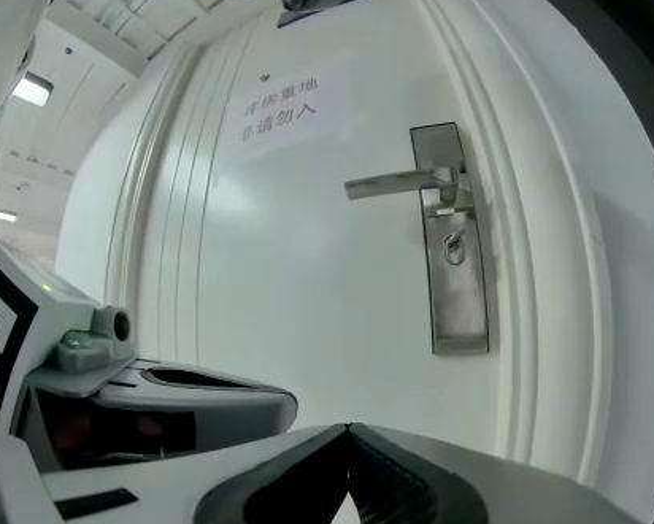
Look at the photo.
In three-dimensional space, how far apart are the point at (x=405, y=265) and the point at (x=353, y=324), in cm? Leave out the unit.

10.4

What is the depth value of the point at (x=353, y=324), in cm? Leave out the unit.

30.9

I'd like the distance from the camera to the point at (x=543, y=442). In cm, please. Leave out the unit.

14.8

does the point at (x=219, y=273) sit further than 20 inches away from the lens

nope

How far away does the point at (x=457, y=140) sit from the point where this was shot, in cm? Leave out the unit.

30.3

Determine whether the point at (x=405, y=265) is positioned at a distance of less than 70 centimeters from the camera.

yep

